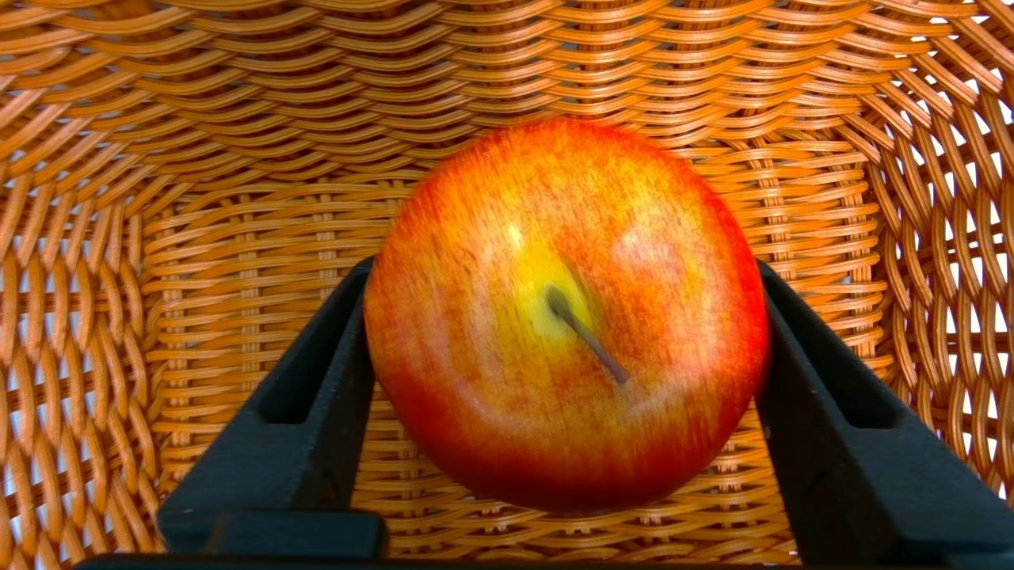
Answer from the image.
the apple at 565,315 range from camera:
7.5 cm
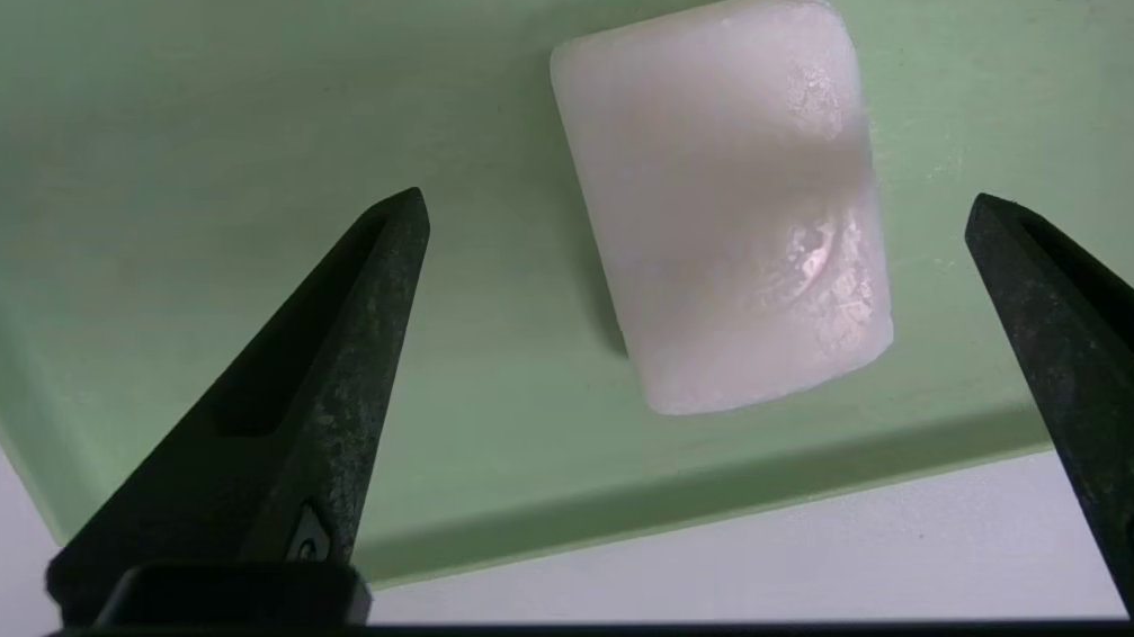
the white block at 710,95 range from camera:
14.2 cm
